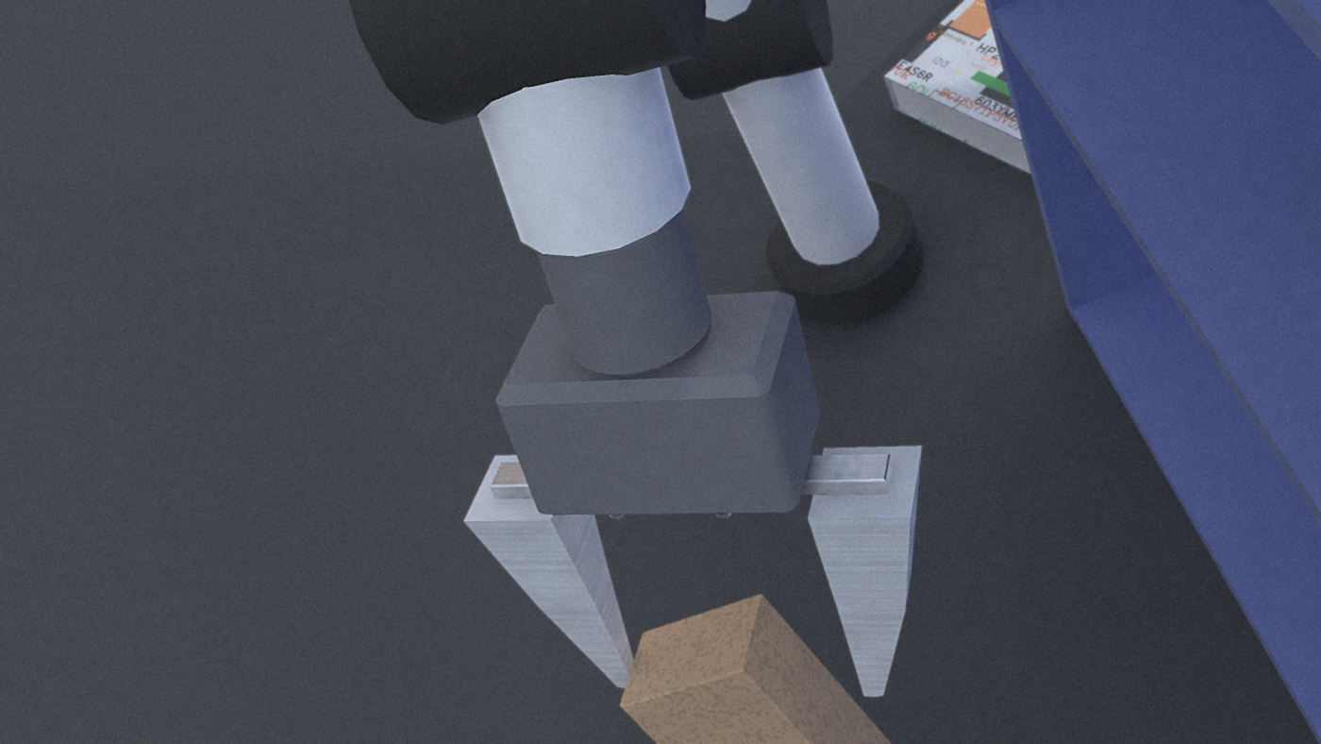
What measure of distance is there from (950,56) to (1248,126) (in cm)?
36.3

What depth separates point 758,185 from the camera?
36.03 inches

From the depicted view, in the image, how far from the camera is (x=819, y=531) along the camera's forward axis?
444 mm

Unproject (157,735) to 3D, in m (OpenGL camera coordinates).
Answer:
(-0.283, -0.204, -0.836)

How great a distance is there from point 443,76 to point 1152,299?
0.495 meters

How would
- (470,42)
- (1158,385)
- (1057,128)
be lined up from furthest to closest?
(1158,385)
(1057,128)
(470,42)

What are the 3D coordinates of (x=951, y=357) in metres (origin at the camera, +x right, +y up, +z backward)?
(0.154, 0.008, -0.785)

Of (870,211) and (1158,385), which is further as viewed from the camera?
(870,211)

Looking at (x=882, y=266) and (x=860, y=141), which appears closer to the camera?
(x=882, y=266)

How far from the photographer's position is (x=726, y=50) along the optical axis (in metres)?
0.683

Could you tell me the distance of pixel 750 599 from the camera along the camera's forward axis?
20.30 inches

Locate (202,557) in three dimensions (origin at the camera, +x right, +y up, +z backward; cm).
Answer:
(-27.9, -11.3, -90.6)

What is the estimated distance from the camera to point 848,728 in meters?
0.528

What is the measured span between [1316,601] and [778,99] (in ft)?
1.078

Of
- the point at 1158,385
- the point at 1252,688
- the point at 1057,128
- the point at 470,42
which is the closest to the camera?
the point at 470,42

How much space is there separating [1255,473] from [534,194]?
1.408 feet

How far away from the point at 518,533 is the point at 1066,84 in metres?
0.277

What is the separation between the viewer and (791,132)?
73.2 centimetres

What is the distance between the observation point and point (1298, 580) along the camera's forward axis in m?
0.637

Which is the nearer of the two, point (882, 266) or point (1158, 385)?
point (1158, 385)

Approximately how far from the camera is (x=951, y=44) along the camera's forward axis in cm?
88.2

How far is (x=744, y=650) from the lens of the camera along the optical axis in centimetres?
49.6

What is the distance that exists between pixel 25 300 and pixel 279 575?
413 mm
